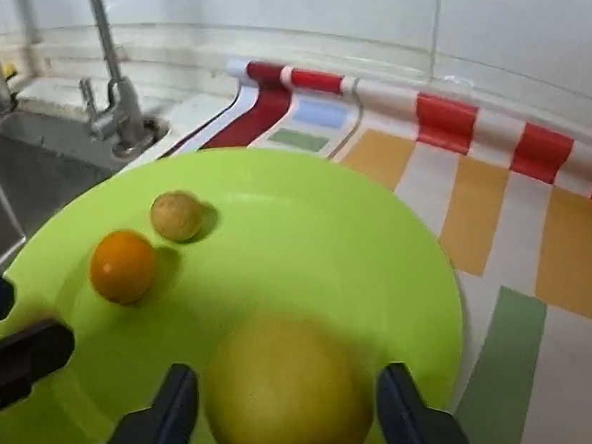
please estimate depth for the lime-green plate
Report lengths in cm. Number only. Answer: 22.7
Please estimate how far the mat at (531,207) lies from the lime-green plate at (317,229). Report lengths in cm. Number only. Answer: 13.9
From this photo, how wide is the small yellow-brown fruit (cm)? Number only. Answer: 2.7
